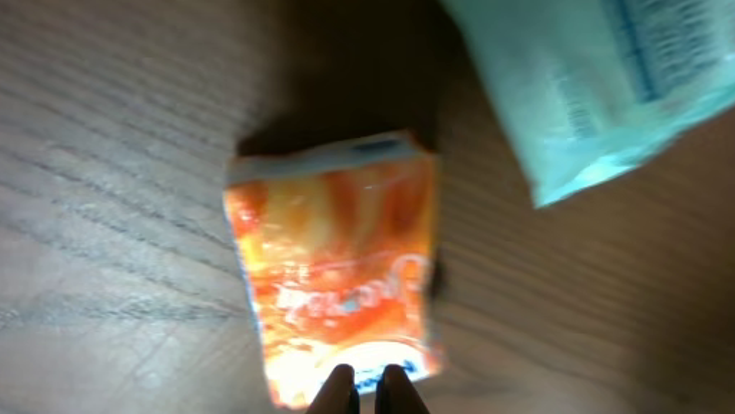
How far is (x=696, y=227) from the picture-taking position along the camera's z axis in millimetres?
174

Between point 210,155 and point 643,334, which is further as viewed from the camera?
point 643,334

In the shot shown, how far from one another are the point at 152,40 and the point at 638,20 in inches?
4.56

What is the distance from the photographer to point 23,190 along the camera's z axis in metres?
0.12

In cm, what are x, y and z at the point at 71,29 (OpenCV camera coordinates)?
(-7.1, -4.3, 11.2)

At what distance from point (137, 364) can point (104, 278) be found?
0.03m

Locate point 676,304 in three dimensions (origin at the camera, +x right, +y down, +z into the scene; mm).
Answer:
(126, 40, 188)

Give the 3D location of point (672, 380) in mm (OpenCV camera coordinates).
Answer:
(138, 79, 208)

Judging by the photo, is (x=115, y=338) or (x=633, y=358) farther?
(x=633, y=358)

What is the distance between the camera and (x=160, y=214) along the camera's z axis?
0.13 metres

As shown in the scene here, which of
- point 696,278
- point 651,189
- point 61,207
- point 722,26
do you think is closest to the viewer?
point 722,26

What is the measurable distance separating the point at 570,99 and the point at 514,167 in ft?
0.11

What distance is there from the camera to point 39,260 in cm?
13.3

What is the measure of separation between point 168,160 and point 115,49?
0.03m

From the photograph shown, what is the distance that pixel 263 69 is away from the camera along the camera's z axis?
0.12 metres

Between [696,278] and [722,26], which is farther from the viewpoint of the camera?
[696,278]

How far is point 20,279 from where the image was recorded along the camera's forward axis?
0.440ft

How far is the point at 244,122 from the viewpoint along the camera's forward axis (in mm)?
128

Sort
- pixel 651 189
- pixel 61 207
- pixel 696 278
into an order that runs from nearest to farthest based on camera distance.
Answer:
pixel 61 207, pixel 651 189, pixel 696 278

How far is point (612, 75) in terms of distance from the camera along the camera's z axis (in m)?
0.12

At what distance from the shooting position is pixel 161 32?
116 millimetres

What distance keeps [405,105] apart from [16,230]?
11.5cm
